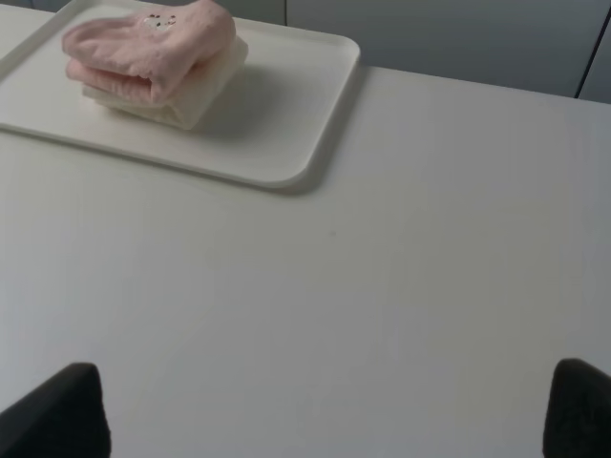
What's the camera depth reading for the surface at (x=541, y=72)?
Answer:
0.690m.
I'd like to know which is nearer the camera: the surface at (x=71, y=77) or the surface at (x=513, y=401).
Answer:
The surface at (x=513, y=401).
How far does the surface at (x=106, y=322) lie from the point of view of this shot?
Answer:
0.425m.
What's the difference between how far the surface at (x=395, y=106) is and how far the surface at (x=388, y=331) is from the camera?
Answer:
0.181m.
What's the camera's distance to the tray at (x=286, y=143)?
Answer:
0.570m.
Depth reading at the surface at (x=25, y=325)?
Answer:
0.423m.
